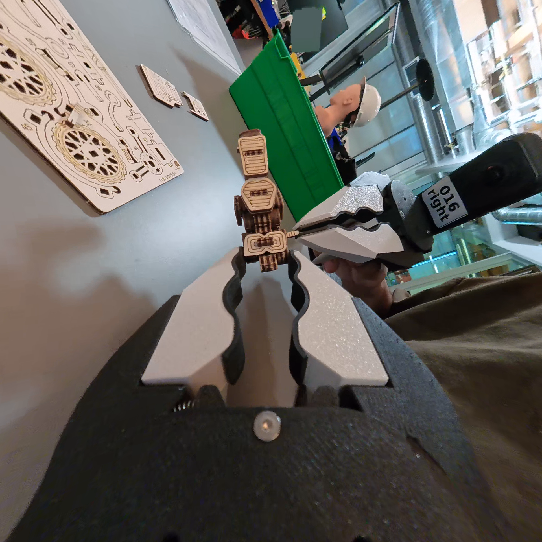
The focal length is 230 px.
Measured from the camera, the surface at (471, 46) is 10 ft away.
From where the picture was taken, the surface at (356, 89) is about 5 ft away.
The surface at (438, 76) appears at a camera distance of 13 ft.
Of the surface at (464, 145) and the surface at (200, 259), the one farther from the camera is the surface at (464, 145).
Of the surface at (175, 240) and the surface at (132, 8), the one with the larger depth is the surface at (132, 8).
The surface at (438, 76) and the surface at (132, 8) sit about 19 ft from each other.
The vector from the surface at (356, 89) to the surface at (175, 240) has a length of 6 ft.
